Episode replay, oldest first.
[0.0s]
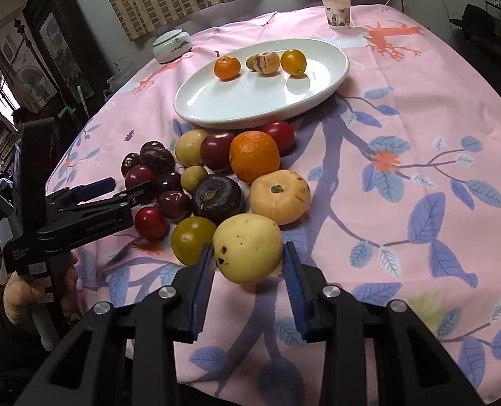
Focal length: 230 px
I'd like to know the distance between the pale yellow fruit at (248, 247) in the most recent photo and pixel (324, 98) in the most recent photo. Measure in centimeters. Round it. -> roughly 19 centimeters
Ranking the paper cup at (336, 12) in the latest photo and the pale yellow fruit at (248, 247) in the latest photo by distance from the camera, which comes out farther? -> the paper cup
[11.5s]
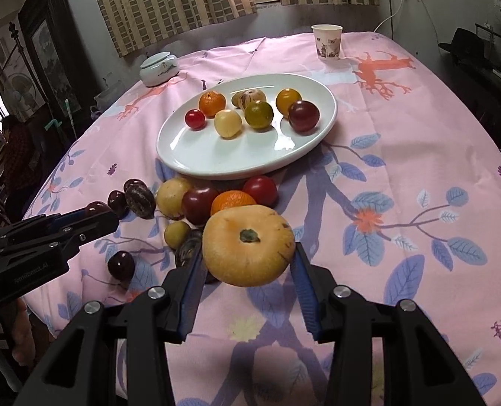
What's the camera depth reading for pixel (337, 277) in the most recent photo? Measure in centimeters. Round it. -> roughly 16 centimeters
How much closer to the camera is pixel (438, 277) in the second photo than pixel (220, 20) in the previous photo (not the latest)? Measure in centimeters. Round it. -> 86 centimeters
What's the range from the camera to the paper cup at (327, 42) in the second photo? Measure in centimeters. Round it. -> roughly 39 centimeters
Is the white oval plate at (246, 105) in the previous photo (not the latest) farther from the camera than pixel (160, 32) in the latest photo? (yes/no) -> no
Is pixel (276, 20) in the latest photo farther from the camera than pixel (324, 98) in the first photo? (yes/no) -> yes
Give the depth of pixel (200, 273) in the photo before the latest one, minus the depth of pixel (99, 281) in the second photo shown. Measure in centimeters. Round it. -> -11 centimeters
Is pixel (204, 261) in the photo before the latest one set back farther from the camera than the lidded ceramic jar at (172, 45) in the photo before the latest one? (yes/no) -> no
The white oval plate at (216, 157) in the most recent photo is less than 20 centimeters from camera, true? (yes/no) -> no
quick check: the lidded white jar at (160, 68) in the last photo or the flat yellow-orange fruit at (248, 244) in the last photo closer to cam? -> the flat yellow-orange fruit
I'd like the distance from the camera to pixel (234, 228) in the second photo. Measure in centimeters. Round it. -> roughly 11 centimeters
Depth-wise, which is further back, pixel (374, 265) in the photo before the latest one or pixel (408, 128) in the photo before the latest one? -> pixel (408, 128) in the photo before the latest one
